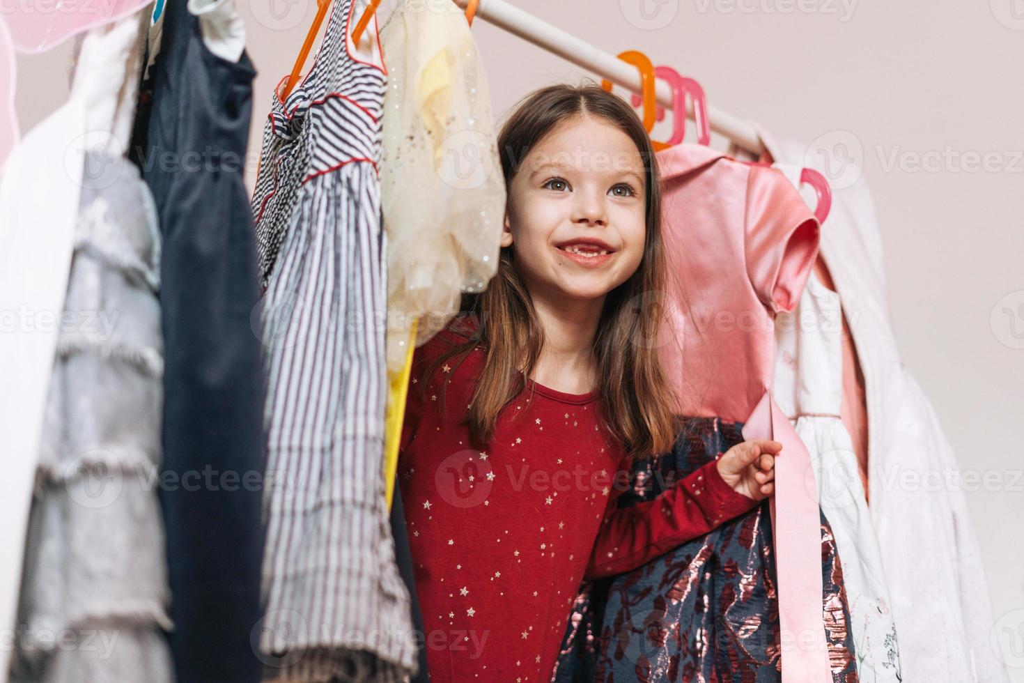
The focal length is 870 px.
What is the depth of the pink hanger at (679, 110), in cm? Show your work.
Opposite edges: (664, 65), (677, 144)
True size ≈ 10.0 cm
Size in the image = √((677 - 664)² + (144 - 65)²) = 80 px
Distance = focal length · true size / size in the image = 870 · 10.0 / 80 = 108.8 cm
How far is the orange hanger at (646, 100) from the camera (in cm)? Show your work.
Opposite edges: (606, 79), (666, 148)
True size ≈ 11.1 cm
Size in the image = √((666 - 606)² + (148 - 79)²) = 91 px
Distance = focal length · true size / size in the image = 870 · 11.1 / 91 = 106.1 cm
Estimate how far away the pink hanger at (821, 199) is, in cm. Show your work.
Opposite edges: (803, 168), (826, 219)
True size ≈ 7.1 cm
Size in the image = √((826 - 803)² + (219 - 168)²) = 56 px
Distance = focal length · true size / size in the image = 870 · 7.1 / 56 = 110.3 cm
